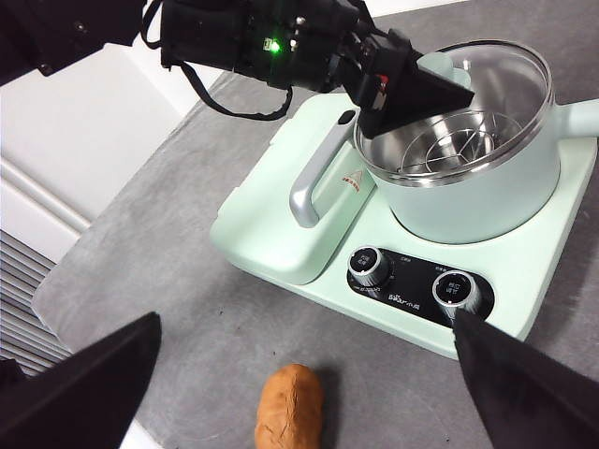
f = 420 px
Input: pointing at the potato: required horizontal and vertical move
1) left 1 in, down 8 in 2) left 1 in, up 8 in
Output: 1
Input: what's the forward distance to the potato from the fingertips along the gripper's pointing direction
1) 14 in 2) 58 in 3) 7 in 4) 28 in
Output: 3
